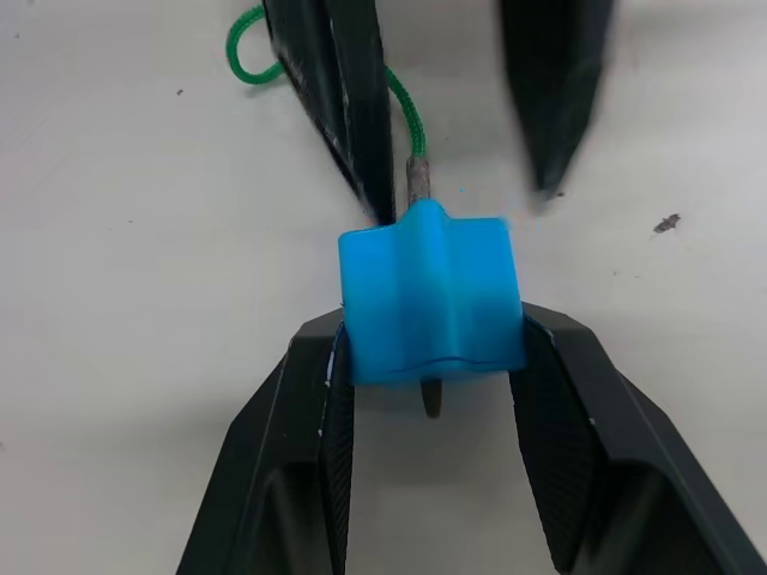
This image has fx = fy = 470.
| the blue block at pixel (432, 294) physical width | 31 millimetres |
| the blue block at pixel (432, 294) observed depth | 77 millimetres |
